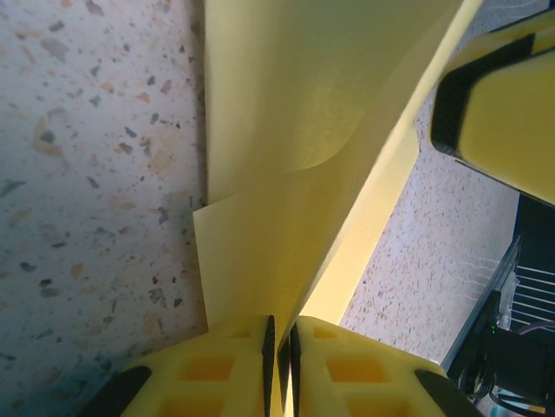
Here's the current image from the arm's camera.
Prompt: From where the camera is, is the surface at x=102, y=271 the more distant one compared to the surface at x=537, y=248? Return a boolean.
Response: False

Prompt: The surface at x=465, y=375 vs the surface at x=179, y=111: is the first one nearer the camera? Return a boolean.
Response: False

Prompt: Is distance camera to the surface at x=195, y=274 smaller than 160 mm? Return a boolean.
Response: True

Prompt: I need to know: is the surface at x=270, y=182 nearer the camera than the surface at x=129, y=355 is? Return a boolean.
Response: False

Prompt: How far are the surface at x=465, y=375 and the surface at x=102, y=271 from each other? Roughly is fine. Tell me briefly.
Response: Looks like 390 mm.

